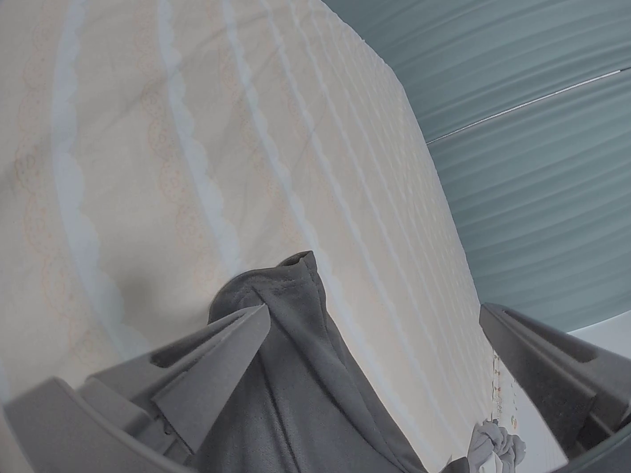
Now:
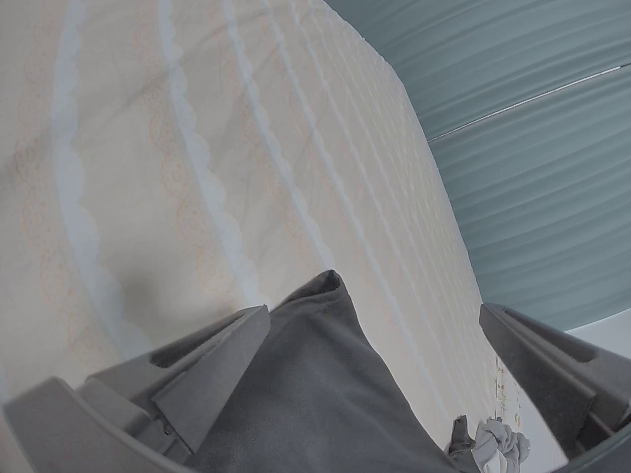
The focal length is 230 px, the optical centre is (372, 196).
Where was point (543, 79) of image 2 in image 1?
[543, 82]
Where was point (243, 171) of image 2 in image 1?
[241, 176]
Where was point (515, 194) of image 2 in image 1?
[513, 196]
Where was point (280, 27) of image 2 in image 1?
[280, 30]
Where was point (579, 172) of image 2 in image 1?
[578, 176]
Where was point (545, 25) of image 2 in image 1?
[545, 28]
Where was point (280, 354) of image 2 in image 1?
[277, 357]
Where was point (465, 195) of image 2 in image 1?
[464, 198]
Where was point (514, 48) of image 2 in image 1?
[514, 51]
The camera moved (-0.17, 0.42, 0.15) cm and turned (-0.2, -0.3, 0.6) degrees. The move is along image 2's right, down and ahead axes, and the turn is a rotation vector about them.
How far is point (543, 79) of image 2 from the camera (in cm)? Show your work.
Same point in image 1: (543, 82)
Lens distortion: too large to triangulate
Depth ≈ 108.6 cm
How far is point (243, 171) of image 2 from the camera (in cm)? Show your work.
Same point in image 1: (241, 176)
Lens distortion: too large to triangulate
Depth ≈ 15.6 cm
